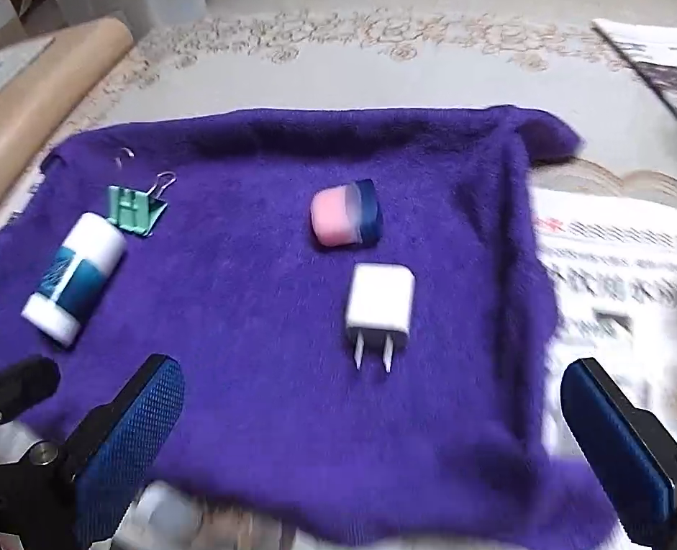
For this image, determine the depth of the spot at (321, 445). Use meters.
The depth is 0.178 meters.
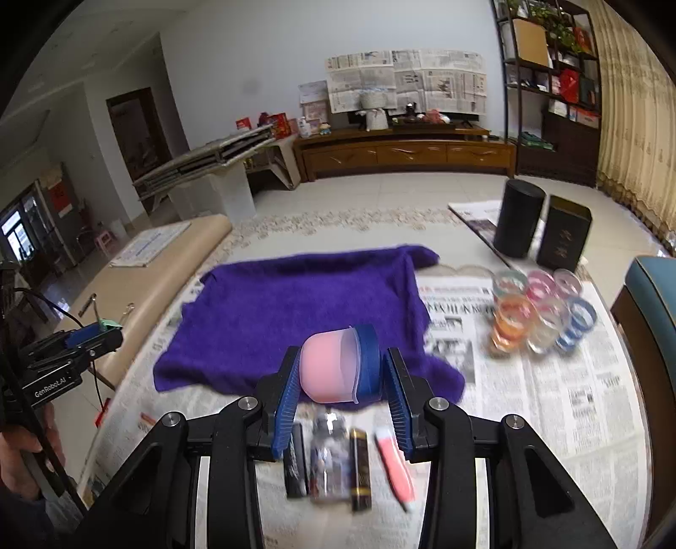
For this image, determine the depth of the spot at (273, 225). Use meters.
The depth is 0.582 meters.
